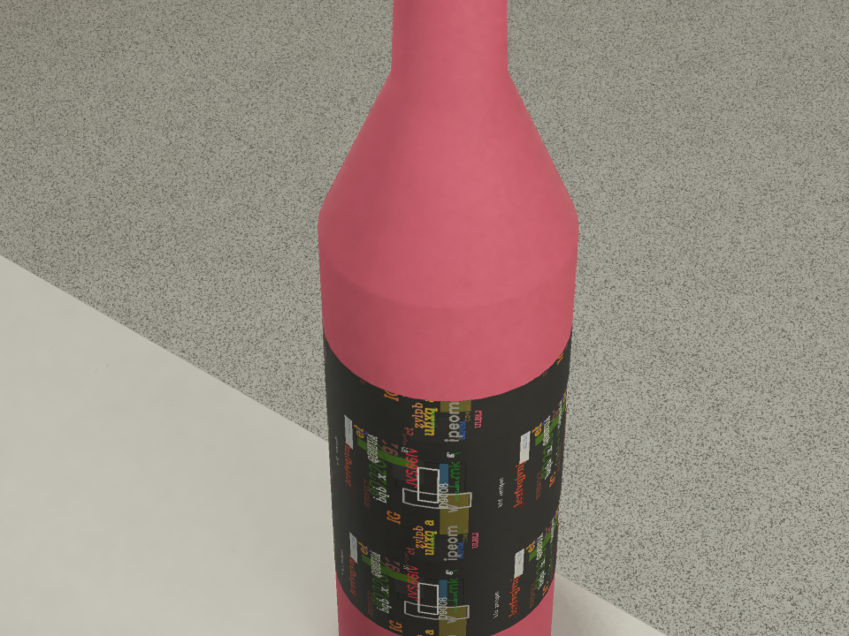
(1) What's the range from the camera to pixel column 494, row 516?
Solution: That's 0.560m.
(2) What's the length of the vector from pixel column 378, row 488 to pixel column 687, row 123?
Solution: Close to 1.615m.
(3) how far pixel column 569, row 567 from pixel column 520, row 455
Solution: Looks like 1.078m.
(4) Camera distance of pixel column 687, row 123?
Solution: Somewhere near 2.115m.
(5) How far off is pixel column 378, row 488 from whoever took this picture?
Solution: Its depth is about 0.557m.
